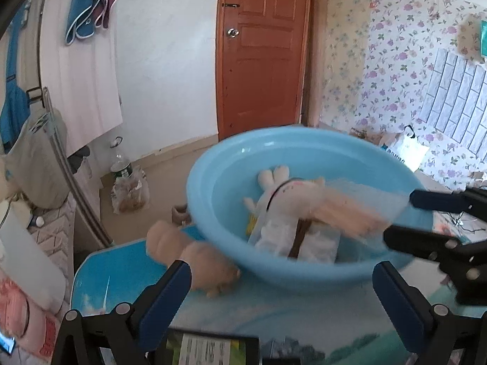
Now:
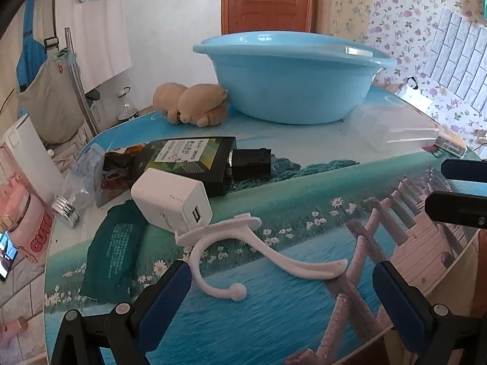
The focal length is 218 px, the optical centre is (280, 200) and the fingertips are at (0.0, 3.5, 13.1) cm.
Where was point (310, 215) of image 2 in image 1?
out of view
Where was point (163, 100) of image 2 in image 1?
[160, 255]
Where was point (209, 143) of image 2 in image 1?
[233, 351]
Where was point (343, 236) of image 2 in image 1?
out of view
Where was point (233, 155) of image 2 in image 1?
out of view
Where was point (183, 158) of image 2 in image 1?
out of view
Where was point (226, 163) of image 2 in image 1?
out of view
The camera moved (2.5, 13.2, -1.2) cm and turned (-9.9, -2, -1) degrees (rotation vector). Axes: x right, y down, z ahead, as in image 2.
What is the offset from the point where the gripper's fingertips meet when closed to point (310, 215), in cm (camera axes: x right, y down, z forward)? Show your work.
In image 1: out of view, so can't triangulate
Estimated depth ≈ 14.6 cm
Right of the camera = (x - centre x) * depth / focal length = (310 - 280) * 14.6 / 218 = 2.0 cm
Down from the camera = (y - centre y) * depth / focal length = (215 - 200) * 14.6 / 218 = 1.0 cm
From the fingertips = (right, down, depth) - fingertips = (2.0, 1.0, 14.6) - (0.0, 3.5, 13.1) = (2.0, -2.5, 1.5) cm
Between the fingers? no
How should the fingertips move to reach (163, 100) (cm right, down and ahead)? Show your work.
In image 1: (160, 255)
Lens distortion: too large to triangulate
Estimated depth ≈ 20.3 cm
Right of the camera ≈ -13.4 cm
Down from the camera ≈ -11.5 cm
From the fingertips = (right, down, depth) - fingertips = (-13.4, -11.5, 20.3) - (0.0, 3.5, 13.1) = (-13.4, -15.0, 7.2) cm
Between the fingers? no
